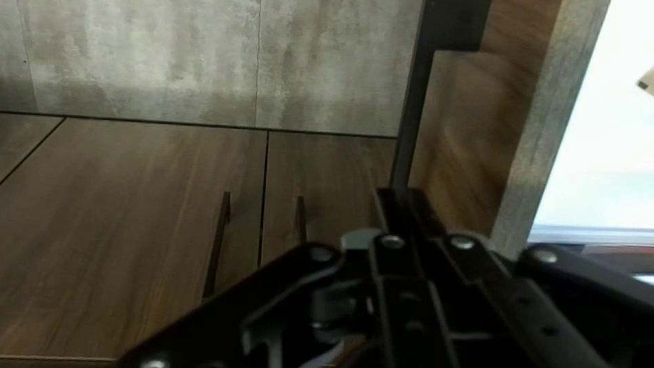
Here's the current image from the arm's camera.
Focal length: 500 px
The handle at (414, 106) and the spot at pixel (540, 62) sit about 9.3 centimetres from each other.
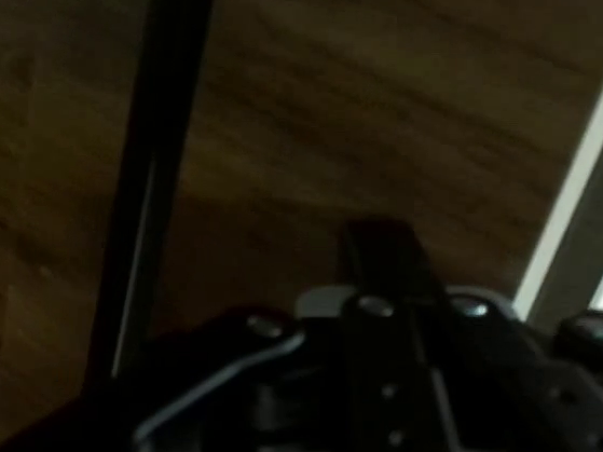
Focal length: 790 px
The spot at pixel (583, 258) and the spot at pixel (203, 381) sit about 21.9 centimetres from each other.
